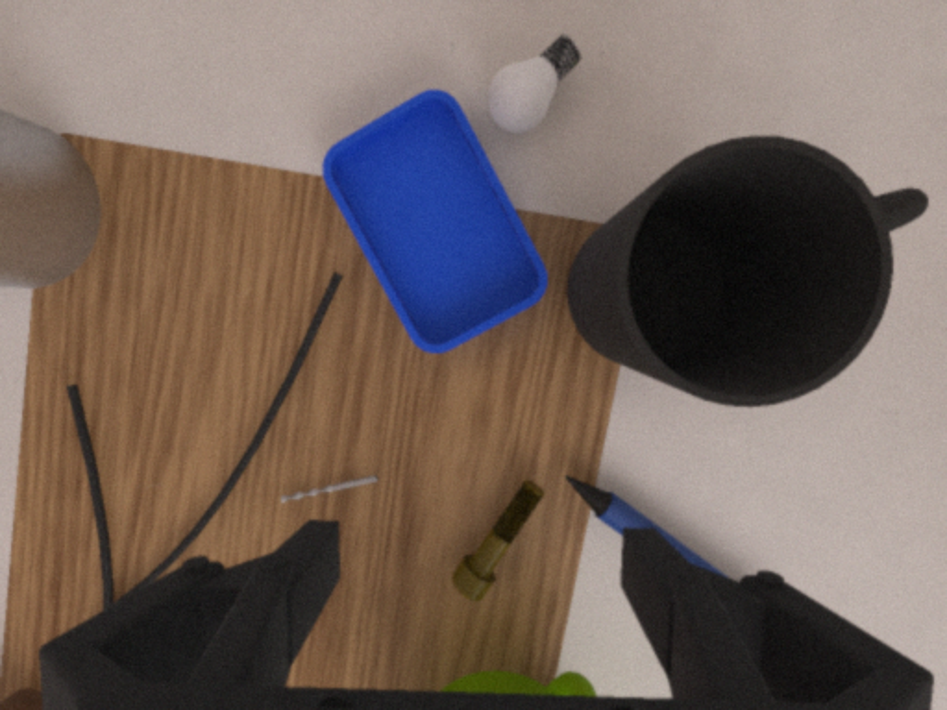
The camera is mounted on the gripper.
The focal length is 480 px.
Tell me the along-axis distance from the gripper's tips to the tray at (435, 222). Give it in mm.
114 millimetres

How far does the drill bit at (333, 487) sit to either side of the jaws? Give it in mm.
Left 74 millimetres

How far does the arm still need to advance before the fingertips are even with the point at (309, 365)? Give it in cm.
11.9 centimetres

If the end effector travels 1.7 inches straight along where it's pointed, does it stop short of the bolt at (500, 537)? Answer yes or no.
Yes

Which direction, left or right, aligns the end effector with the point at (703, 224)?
Right

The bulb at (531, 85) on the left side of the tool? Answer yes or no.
No

